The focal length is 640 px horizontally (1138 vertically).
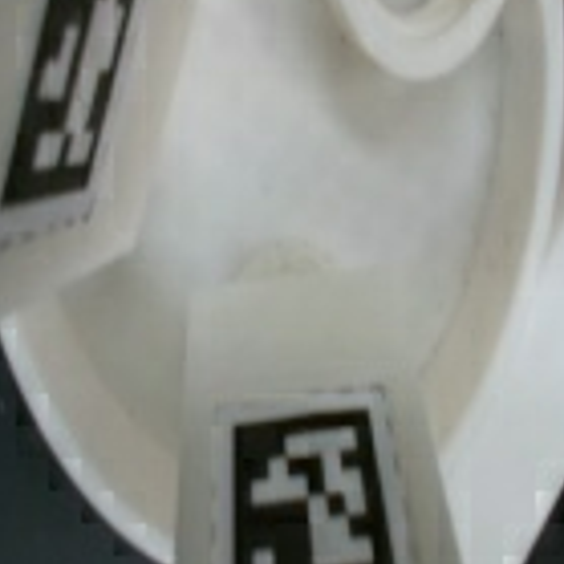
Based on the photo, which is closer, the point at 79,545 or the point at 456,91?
the point at 456,91

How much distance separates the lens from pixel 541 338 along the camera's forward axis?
11.9 centimetres

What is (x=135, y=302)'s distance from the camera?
14.0cm

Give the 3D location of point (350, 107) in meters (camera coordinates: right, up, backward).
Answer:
(0.014, 0.020, -0.133)

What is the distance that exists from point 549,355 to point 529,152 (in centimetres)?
2.2

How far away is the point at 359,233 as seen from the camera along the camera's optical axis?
13.8cm

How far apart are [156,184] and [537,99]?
0.077m

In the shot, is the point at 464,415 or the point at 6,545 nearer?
the point at 464,415

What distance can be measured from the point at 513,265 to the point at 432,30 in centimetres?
2.9

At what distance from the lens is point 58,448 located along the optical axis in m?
0.124

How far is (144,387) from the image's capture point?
14.0 centimetres

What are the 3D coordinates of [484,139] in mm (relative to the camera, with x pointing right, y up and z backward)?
(42, 16, -132)

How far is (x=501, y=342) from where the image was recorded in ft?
0.392

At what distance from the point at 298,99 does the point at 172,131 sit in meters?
0.027

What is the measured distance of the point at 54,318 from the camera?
0.131 metres

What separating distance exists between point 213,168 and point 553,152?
0.067 meters

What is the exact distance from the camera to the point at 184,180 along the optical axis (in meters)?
0.137

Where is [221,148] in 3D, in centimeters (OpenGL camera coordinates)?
(-1.3, 1.6, -13.6)

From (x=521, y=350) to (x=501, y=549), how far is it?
24 mm

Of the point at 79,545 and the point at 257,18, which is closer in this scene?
the point at 257,18

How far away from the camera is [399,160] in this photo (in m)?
0.135
